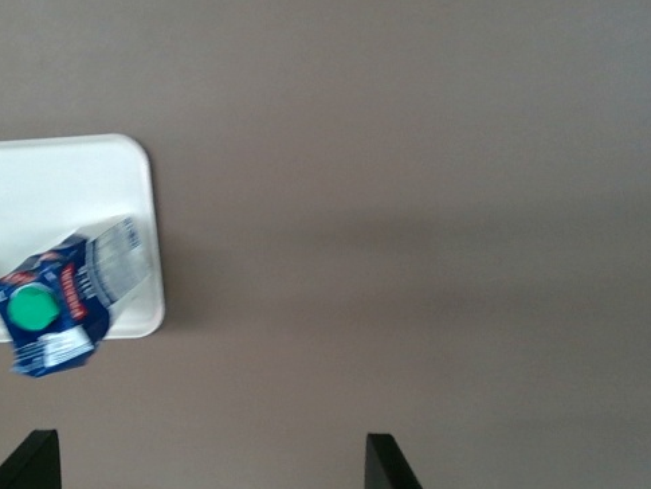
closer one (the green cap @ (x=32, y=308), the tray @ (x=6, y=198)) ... The green cap
